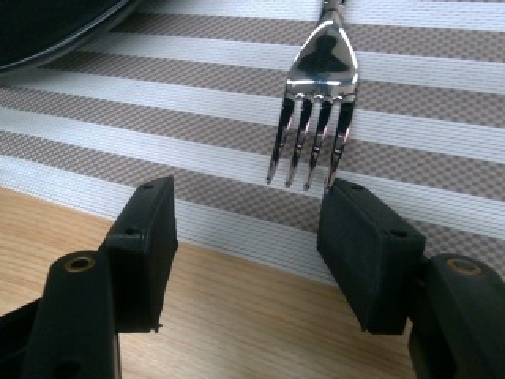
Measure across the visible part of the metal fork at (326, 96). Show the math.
Real span ≈ 2.3 cm
Opposite edges: (284, 87), (354, 102)
Apparent span = sqrt((354 - 284)^2 + (102 - 87)^2) = 72 px
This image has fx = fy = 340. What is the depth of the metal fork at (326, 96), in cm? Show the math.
Distance from the camera = focal length * real span / apparent span = 340 * 2.3 / 72 = 10.9 cm
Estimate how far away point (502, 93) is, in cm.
10.6
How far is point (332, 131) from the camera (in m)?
0.12
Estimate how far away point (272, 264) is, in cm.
11.2
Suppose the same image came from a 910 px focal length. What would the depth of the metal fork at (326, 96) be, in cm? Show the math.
Distance from the camera = focal length * real span / apparent span = 910 * 2.3 / 72 = 29.1 cm
